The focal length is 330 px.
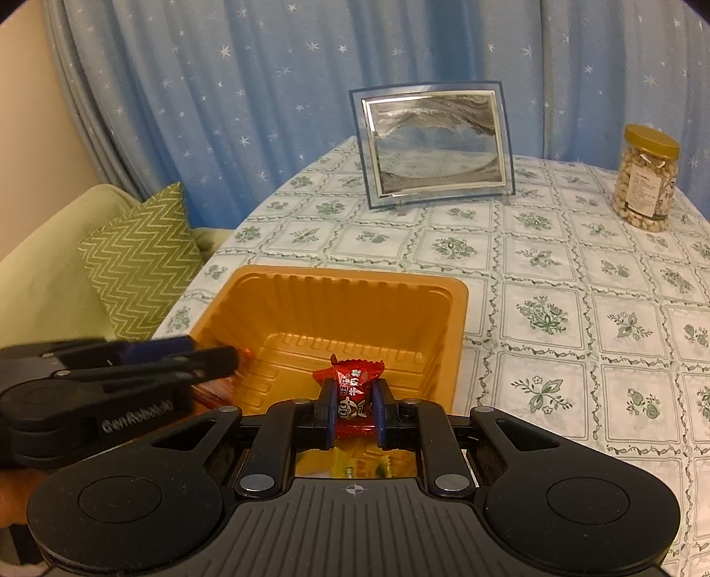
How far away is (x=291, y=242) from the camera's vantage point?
44.9cm

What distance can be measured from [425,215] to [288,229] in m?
0.197

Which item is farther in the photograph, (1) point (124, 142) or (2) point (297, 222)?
(1) point (124, 142)

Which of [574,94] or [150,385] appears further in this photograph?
[574,94]

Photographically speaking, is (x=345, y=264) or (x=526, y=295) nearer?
(x=526, y=295)

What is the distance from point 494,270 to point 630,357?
0.174 metres

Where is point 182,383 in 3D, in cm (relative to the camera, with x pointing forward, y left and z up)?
(13.0, 7.7, -4.1)

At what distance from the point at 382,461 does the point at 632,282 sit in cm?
33.5

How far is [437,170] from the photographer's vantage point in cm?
43.9

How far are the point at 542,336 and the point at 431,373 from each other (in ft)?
0.412

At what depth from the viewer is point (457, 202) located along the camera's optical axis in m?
0.463

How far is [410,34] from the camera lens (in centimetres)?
52.9

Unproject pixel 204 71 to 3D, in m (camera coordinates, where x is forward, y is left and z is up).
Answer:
(0.706, 0.409, 0.604)

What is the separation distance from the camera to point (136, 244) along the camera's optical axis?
2.500 feet

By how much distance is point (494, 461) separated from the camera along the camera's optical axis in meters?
0.064

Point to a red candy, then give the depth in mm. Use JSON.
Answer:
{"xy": [352, 390], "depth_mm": 131}

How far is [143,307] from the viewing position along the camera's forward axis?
2.629ft

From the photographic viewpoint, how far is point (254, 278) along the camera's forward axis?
304mm
